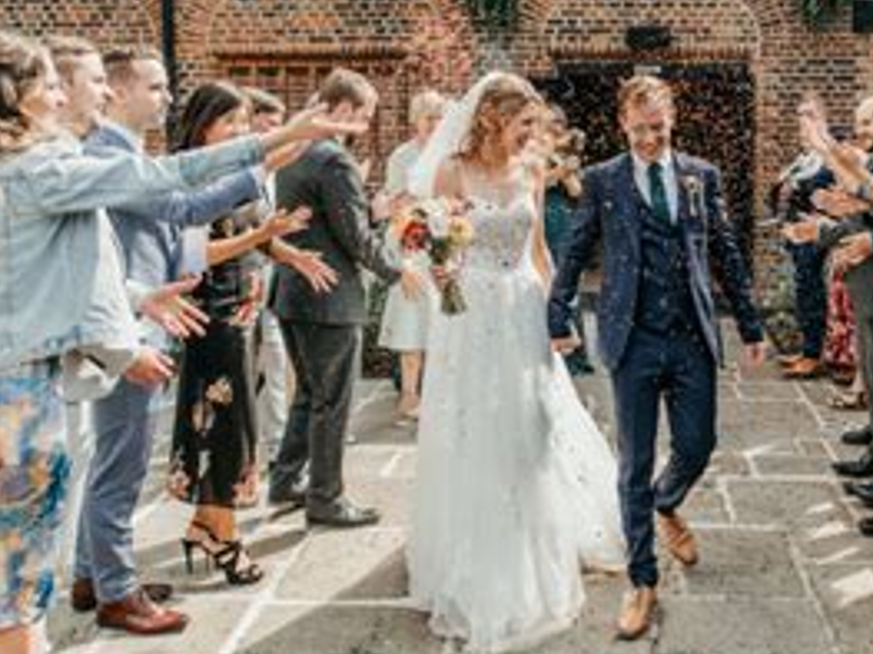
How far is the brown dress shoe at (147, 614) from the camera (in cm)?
455.1
